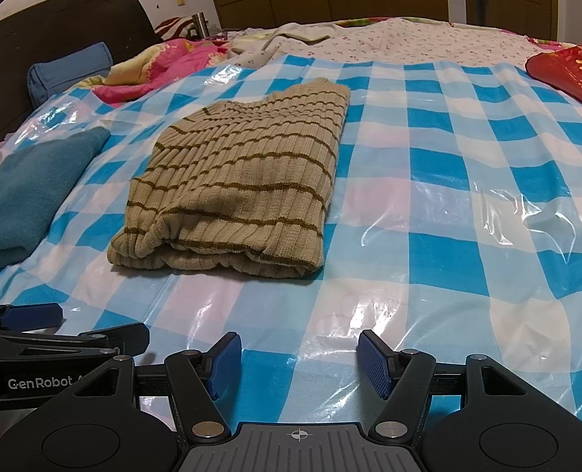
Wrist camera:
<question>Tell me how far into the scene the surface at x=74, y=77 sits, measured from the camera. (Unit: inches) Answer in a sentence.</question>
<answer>From the lens, the surface at x=74, y=77 is about 31.2 in away.</answer>
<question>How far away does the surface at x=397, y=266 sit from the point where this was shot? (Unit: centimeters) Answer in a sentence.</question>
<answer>Relative to the camera, the surface at x=397, y=266 sits at a depth of 20.1 cm.</answer>
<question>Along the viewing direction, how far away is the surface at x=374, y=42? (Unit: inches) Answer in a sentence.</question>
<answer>The camera sees the surface at x=374, y=42 at a depth of 24.5 in.</answer>
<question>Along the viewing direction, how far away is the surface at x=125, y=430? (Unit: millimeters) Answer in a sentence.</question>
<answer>The z-distance from the camera to the surface at x=125, y=430 is 49 mm.</answer>
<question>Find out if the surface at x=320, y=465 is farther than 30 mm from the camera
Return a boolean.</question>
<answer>True</answer>
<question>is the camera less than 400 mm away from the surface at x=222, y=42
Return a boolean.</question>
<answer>False</answer>
